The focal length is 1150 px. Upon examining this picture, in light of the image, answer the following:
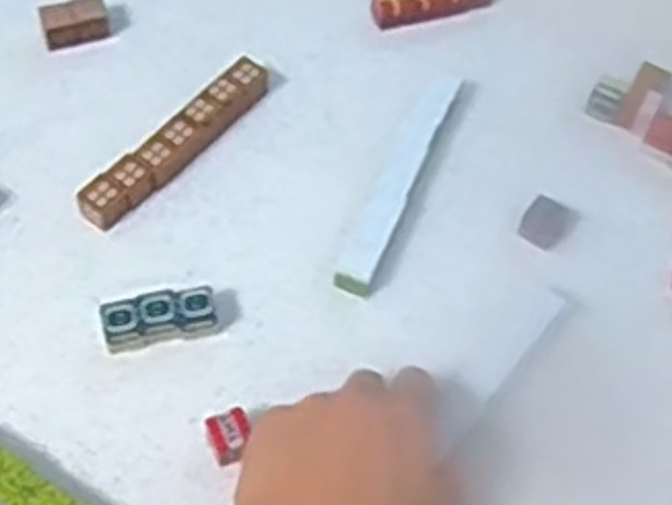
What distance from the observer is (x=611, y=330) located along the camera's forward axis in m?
0.649

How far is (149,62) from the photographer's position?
76.8 centimetres

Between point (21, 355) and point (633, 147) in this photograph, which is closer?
point (21, 355)

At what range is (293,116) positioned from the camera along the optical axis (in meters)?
0.738

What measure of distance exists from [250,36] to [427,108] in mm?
145

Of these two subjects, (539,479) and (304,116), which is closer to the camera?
(539,479)

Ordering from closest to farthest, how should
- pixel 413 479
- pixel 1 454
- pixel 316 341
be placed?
pixel 413 479, pixel 1 454, pixel 316 341

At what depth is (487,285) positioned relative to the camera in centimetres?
66.1

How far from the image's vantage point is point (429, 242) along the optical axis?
682 mm

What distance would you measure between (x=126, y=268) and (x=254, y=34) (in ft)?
0.673

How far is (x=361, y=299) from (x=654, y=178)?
0.670 feet

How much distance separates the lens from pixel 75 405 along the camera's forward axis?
625 mm

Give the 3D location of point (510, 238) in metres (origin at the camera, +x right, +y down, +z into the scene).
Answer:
(0.104, -0.009, 0.683)

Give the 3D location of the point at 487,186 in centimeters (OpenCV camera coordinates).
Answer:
(9.3, -4.1, 70.7)

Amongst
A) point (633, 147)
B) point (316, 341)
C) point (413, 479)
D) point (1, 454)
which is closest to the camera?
point (413, 479)

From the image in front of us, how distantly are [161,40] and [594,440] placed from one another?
391mm

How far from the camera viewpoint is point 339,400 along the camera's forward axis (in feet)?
1.768

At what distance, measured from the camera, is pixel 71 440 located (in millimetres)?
615

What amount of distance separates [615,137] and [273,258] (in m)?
0.236

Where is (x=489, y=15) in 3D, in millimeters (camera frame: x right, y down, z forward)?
(106, -163, 788)

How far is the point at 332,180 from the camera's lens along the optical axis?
0.709 meters

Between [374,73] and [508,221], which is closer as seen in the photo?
[508,221]

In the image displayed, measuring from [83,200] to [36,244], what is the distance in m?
0.039
